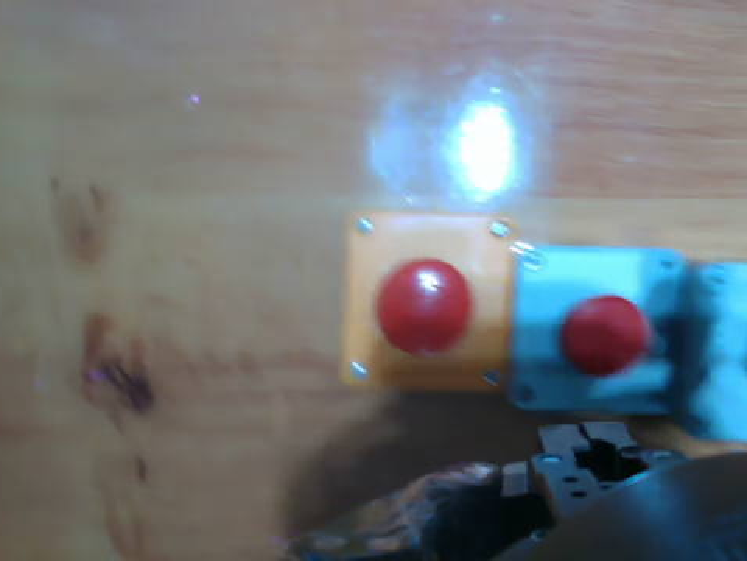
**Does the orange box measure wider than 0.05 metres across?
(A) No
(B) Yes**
(B) Yes

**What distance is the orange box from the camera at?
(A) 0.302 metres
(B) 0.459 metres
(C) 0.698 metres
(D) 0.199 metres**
(A) 0.302 metres

